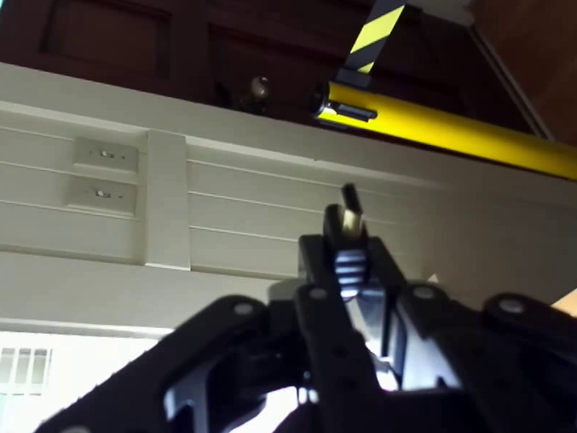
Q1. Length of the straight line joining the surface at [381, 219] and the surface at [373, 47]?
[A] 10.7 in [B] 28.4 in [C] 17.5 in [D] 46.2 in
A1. [C]

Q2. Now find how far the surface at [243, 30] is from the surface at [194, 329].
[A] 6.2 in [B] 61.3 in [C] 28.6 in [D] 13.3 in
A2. [B]

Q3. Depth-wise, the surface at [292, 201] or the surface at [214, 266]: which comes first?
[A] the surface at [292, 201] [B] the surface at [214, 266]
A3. [B]

